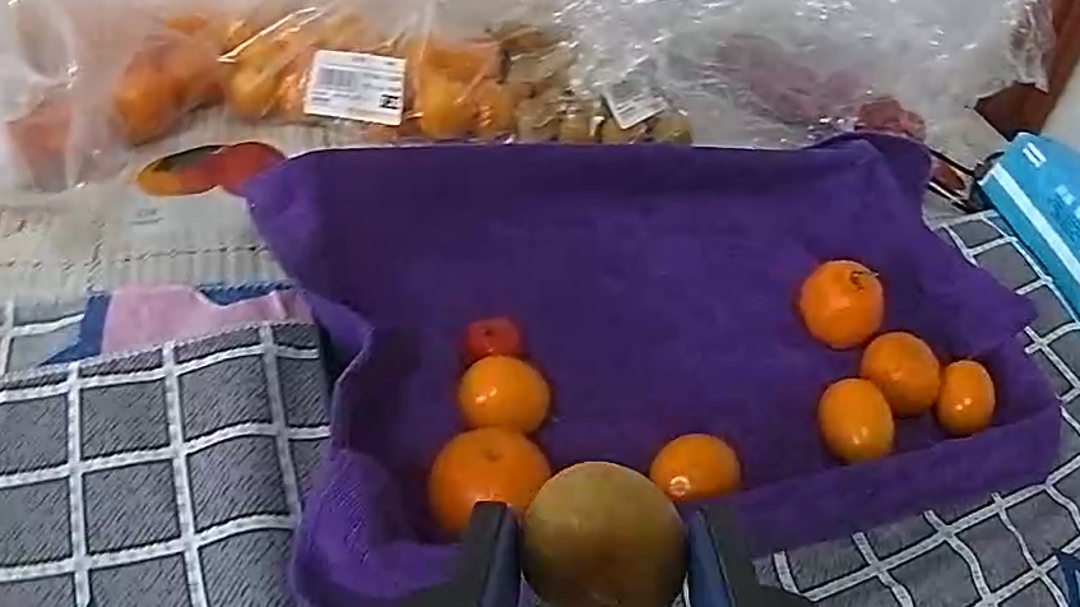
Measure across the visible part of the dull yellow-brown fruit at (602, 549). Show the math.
Real size ~ 2.4 cm
Edge pixels: (549, 603), (660, 492)
Size in pixels = sqrt((660 - 549)**2 + (603 - 492)**2) = 157 px
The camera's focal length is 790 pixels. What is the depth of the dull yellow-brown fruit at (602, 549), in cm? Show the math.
Distance from the camera = focal length * real size / size in pixels = 790 * 2.4 / 157 = 12.1 cm
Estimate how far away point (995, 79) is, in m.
0.586
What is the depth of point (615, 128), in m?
0.438
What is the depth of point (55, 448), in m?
0.240
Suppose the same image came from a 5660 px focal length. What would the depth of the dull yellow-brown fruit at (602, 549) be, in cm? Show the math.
Distance from the camera = focal length * real size / size in pixels = 5660 * 2.4 / 157 = 86.5 cm
